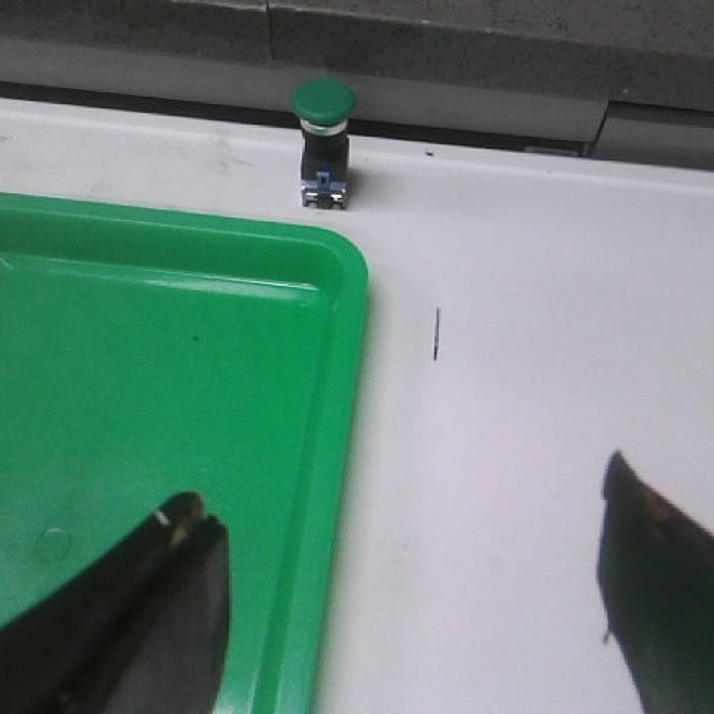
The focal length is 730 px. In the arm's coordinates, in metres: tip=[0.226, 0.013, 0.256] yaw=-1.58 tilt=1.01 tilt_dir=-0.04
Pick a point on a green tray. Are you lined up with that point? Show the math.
Green tray: at (122, 357)
Where the gripper would land if it went straight down: below the image
Error right in the image ≈ -0.148 m
Error up in the image ≈ 0.195 m
Image right, in the arm's axes = (cos(yaw), sin(yaw)) = (cos(-1.58), sin(-1.58)) = (-0.009, -1.000)
Image up, in the arm's axes = (-sin(yaw), cos(yaw)) = (1.000, -0.009)
Move = error right * image right + error up * image up = -0.148 * (-0.009, -1.000) + 0.195 * (1.000, -0.009) = (0.196, 0.146) m
Goal = tip + move = (0.226, 0.013) + (0.196, 0.146) = (0.422, 0.159) m
Distance to move = sqrt(0.196^2 + 0.146^2) = 0.244 m
Lined up (within 0.02 m)? 0.244 >= 0.02, so no
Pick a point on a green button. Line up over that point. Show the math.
Green button: at (325, 100)
Where the gripper would land if it went straight down: below the image
Error right in the image ≈ -0.037 m
Error up in the image ≈ 0.332 m
Image right, in the arm's axes = (cos(yaw), sin(yaw)) = (cos(-1.58), sin(-1.58)) = (-0.009, -1.000)
Image up, in the arm's axes = (-sin(yaw), cos(yaw)) = (1.000, -0.009)
Move = error right * image right + error up * image up = -0.037 * (-0.009, -1.000) + 0.332 * (1.000, -0.009) = (0.332, 0.034) m
Goal = tip + move = (0.226, 0.013) + (0.332, 0.034) = (0.558, 0.047) m
Distance to move = sqrt(0.332^2 + 0.034^2) = 0.334 m
Lined up already (within 0.02 m)? 0.334 >= 0.02, so no
